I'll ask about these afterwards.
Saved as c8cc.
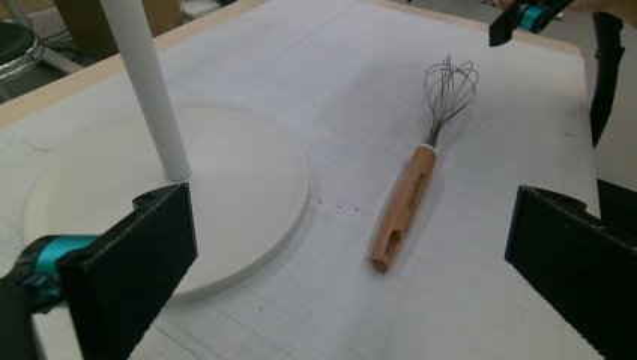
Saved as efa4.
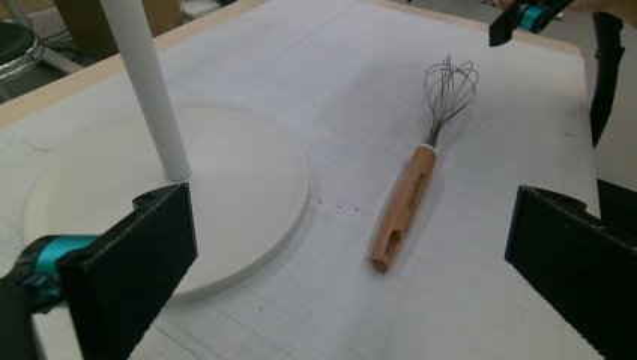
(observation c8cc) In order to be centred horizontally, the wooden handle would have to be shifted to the left.
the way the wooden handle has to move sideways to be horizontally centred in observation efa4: left.
